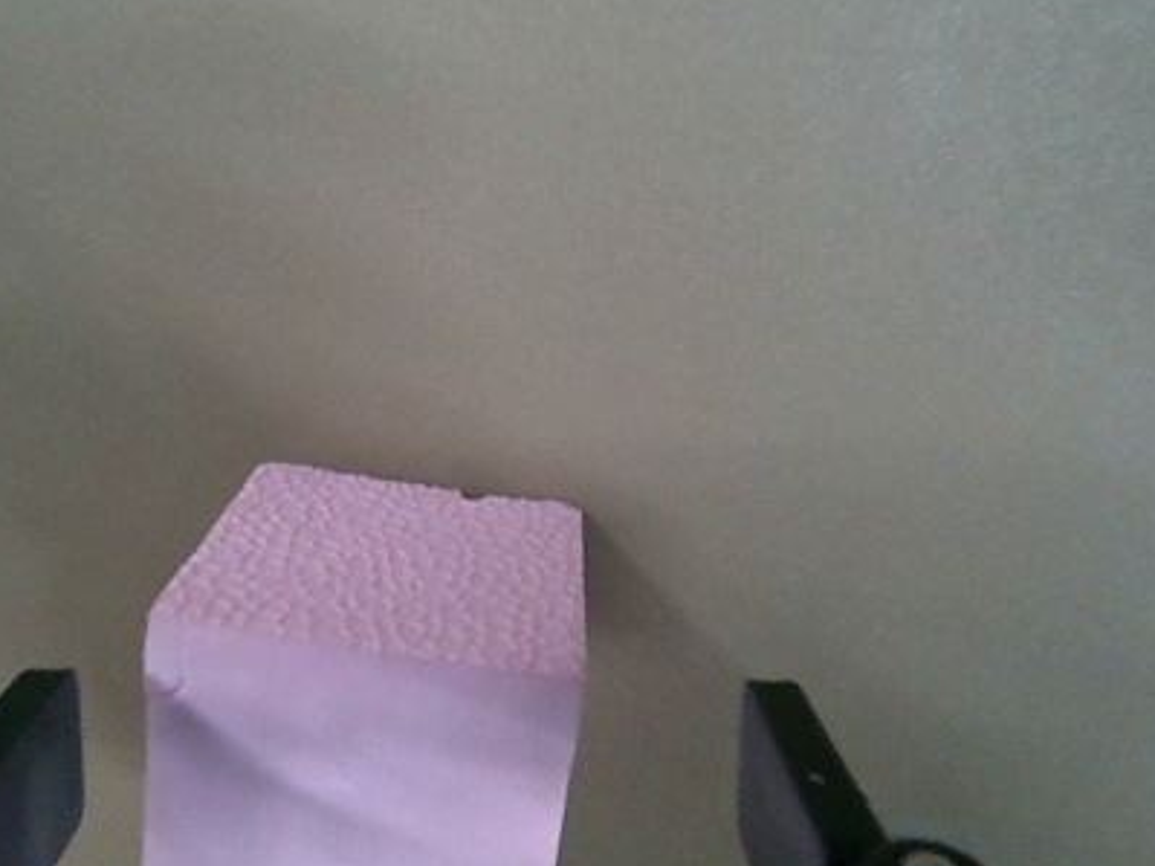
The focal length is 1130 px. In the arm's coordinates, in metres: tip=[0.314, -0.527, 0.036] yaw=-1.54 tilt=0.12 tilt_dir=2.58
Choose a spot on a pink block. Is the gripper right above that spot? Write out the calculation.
Pink block: pixel (369, 644)
Spot straight below the gripper: (413, 735)
Offset right in the picture ~ -0.002 m
Offset up in the picture ~ 0.022 m
Picture right, in the arm's axes = (cos(yaw), sin(yaw)) = (cos(-1.54), sin(-1.54)) = (0.031, -1.000)
Picture up, in the arm's axes = (-sin(yaw), cos(yaw)) = (1.000, 0.031)
Move = offset right * picture right + offset up * picture up = -0.002 * (0.031, -1.000) + 0.022 * (1.000, 0.031) = (0.022, 0.003) m
New position = tip + move = (0.314, -0.527) + (0.022, 0.003) = (0.336, -0.524) m
Distance to move = sqrt(0.022**2 + 0.003**2) = 0.022 m
Lined up (within 0.02 m)? 0.022 >= 0.02, so no
